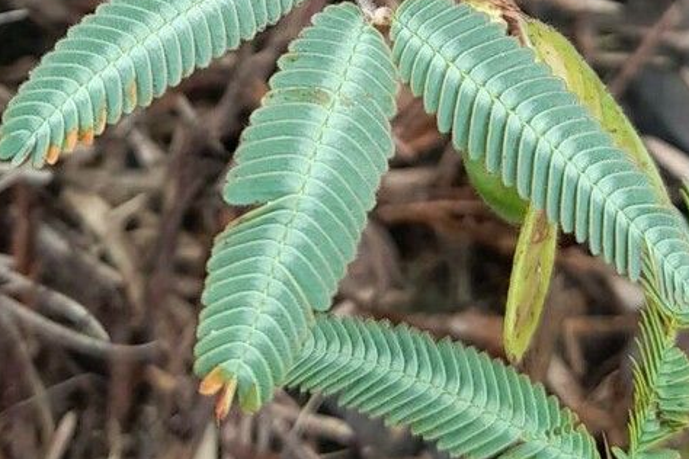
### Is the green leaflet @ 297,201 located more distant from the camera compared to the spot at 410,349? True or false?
False

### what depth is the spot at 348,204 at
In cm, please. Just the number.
15.7

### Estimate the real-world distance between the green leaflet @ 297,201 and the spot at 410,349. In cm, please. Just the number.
4.1

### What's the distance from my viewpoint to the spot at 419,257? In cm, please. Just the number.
23.9

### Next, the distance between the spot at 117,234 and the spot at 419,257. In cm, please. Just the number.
4.3

